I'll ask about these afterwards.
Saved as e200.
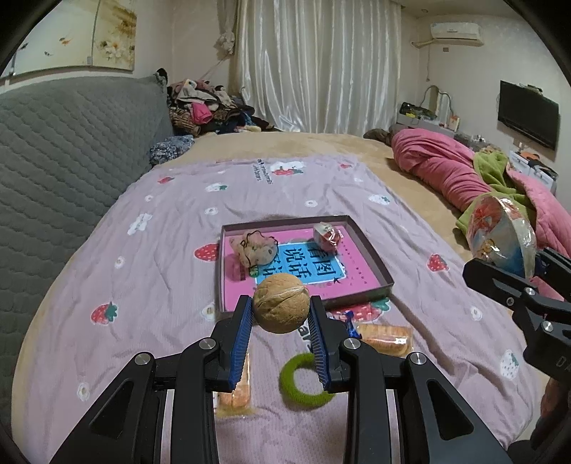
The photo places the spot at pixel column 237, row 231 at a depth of 491 millimetres.
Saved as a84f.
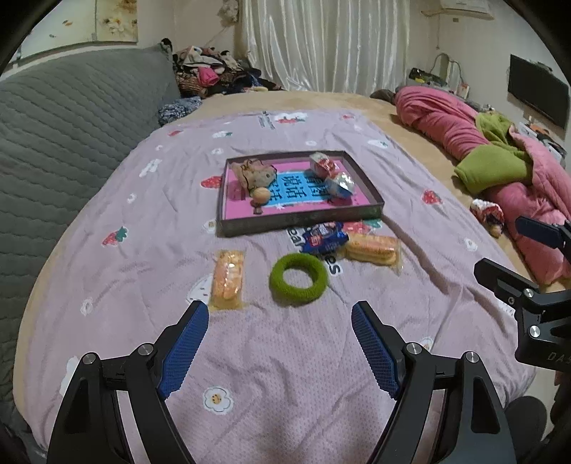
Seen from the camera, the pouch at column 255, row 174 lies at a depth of 424 millimetres.
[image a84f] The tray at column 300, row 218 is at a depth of 375 millimetres.
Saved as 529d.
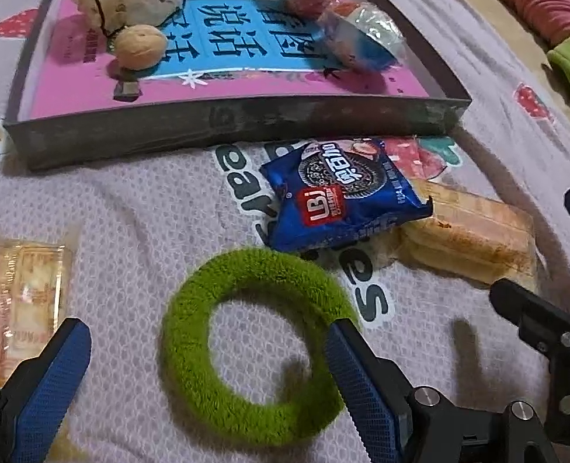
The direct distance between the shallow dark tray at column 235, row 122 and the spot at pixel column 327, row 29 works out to 115 millimetres.
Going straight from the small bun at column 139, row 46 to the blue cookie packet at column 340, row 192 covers 150 millimetres.
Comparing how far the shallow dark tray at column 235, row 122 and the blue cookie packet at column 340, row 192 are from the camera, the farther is the shallow dark tray.
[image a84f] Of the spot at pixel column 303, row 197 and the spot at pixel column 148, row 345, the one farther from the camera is the spot at pixel column 303, row 197.
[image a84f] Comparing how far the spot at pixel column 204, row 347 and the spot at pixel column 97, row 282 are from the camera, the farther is the spot at pixel column 97, row 282.
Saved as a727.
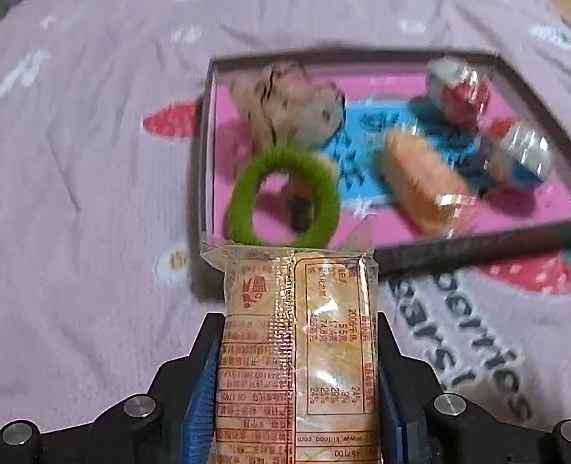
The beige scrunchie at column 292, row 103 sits 310 millimetres from the camera.
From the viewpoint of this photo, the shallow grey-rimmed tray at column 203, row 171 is 285 millimetres away.
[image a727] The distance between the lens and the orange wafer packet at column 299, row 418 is 90 millimetres.
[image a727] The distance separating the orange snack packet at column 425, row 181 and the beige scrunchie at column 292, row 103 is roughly 116 millimetres.
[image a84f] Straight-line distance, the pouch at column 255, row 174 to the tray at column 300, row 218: 137 millimetres.
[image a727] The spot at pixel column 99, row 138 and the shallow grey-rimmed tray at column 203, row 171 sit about 130 millimetres from each other.
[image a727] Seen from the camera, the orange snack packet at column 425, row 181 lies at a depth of 271 millimetres.
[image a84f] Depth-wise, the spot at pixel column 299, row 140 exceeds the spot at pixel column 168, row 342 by 533 millimetres.
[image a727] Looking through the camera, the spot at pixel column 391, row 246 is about 241 millimetres away.
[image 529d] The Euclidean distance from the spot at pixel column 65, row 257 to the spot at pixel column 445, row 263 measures 174 millimetres.
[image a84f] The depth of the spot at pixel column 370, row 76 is 2073 millimetres.
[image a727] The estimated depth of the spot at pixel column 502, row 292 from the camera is 249 millimetres.
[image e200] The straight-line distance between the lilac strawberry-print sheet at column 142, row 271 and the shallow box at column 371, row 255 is 479 millimetres.
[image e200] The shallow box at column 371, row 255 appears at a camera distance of 435 millimetres.
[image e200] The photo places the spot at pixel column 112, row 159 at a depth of 666 millimetres.
